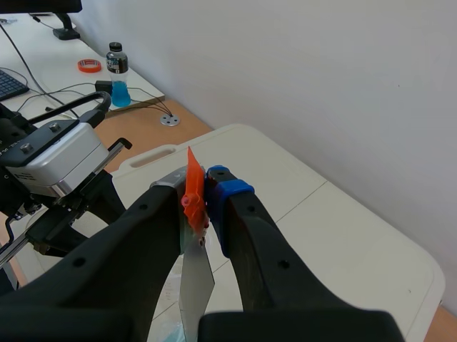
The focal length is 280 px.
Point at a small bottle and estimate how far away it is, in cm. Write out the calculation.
Position in the image: (116, 58)
Endpoints: (115, 42), (121, 106)
Apparent span = sqrt((121 - 115)^2 + (106 - 42)^2) = 64 px
Real span: about 22.6 cm
Depth = focal length * real span / apparent span = 280 * 22.6 / 64 = 98.9 cm
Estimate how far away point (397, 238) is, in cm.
53.0
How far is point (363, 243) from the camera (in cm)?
50.7
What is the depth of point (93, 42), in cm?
144.4
